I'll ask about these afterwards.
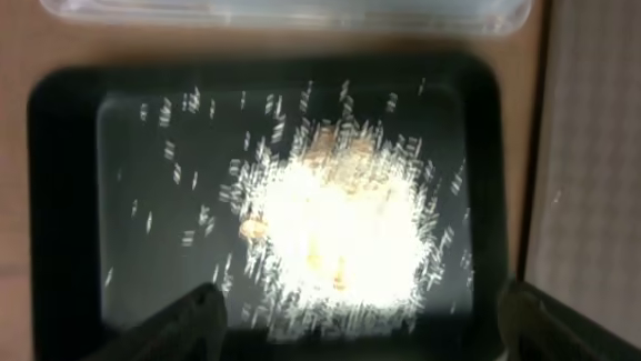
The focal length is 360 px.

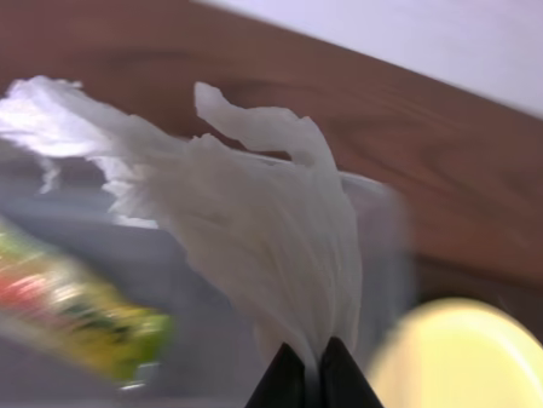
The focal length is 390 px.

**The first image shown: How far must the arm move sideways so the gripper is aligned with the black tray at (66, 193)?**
left by 17.8 centimeters

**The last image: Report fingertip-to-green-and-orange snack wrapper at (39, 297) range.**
18.8 centimeters

